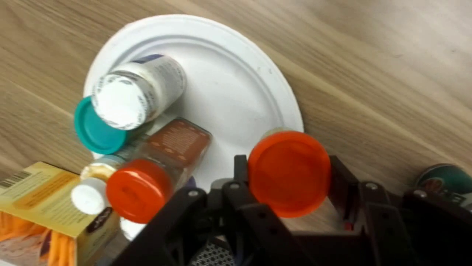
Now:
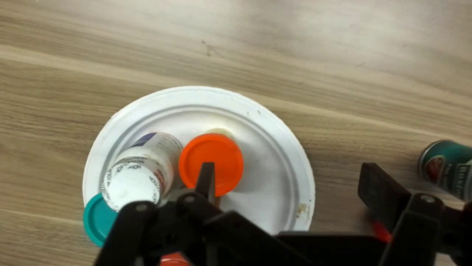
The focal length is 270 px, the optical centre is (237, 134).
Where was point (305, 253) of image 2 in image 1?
on the gripper
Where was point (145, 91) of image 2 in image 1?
[166, 11]
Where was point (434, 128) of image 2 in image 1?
[447, 150]
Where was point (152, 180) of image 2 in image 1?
[140, 100]
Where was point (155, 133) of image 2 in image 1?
[161, 56]
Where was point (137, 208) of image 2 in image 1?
on the gripper
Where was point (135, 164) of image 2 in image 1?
[127, 80]
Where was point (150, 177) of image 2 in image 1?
[139, 97]
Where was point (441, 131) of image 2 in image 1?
[453, 155]
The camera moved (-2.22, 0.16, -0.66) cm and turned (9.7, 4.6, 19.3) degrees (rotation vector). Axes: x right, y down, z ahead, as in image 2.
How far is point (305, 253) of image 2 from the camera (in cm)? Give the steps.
In image 1: it moves with the camera, so can't triangulate
Depth ≈ 8.7 cm
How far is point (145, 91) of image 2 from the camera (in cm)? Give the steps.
In image 1: (166, 11)
Lens distortion: small
With the camera's turn undone = (166, 11) rotated by (-9.7, -4.6, -19.3) degrees = (118, 92)
Disparity in x = 118 - 145 = -27 px
Pixels from centre = 118 - 237 = -119 px
Depth = (focal length · move right - pixels from centre · move ahead) / disparity = (270 · (-2.22) - (-119) · (-0.66)) / (-27) = (-599.4 - 78.54) / (-27) = -677.94 / (-27) = 25.1 cm
